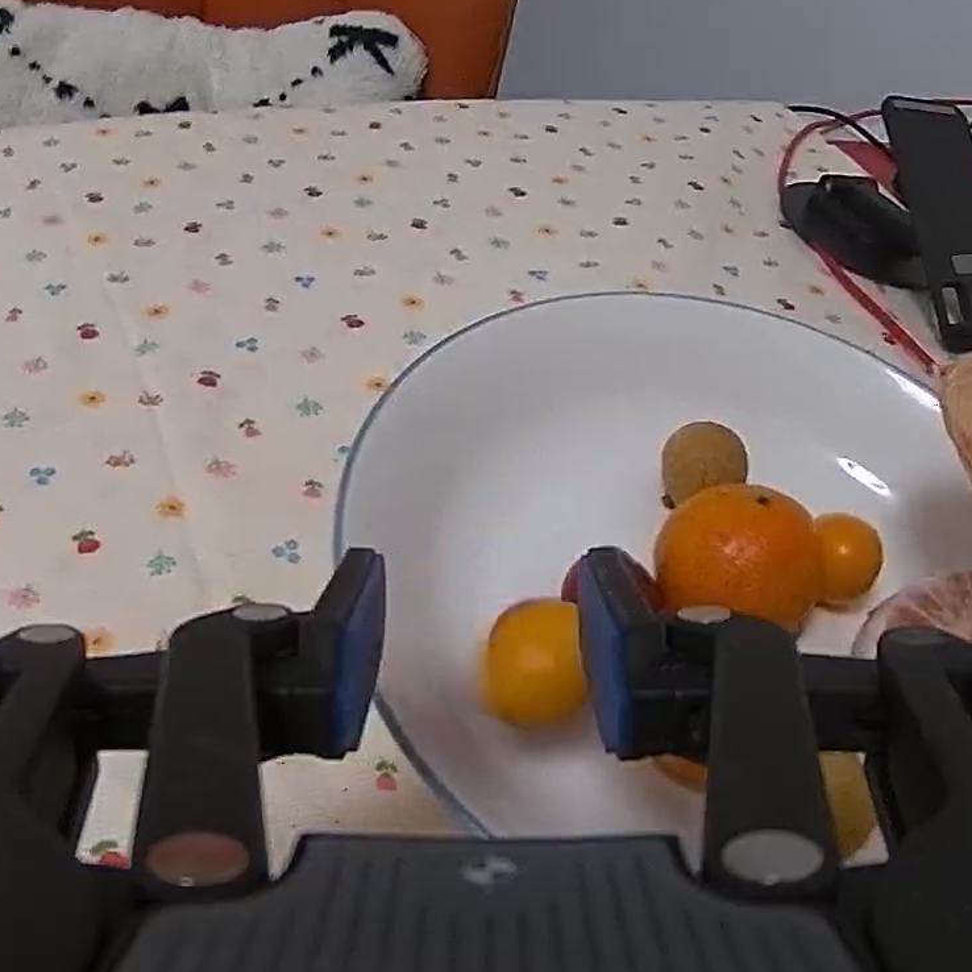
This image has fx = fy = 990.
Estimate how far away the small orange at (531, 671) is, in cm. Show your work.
Physical size: about 2.8 cm
Edge pixels: (523, 602), (538, 727)
Apparent size = sqrt((538 - 523)^2 + (727 - 602)^2) = 126 px
Distance = focal length * physical size / apparent size = 990 * 2.8 / 126 = 22.0 cm
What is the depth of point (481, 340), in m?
0.27
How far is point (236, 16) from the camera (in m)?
0.72
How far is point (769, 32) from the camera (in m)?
1.24
